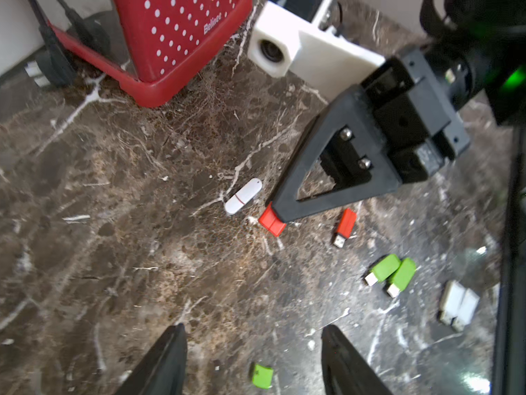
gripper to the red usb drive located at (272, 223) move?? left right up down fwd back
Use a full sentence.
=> The arm brings its fingertips to the red usb drive located at (272, 223) by translating the gripper 0.014 m right, 0.009 m up and 0.071 m forward.
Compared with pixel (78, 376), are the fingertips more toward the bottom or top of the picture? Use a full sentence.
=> The fingertips are closer to the top edge than pixel (78, 376).
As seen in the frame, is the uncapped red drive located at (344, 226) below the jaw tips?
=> No.
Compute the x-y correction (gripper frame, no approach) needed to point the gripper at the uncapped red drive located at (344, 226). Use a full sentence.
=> The alignment correction needed for the uncapped red drive located at (344, 226) in the end effector's frame is 0.123 m right and 0.071 m down.
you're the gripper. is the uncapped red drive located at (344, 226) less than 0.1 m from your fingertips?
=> no
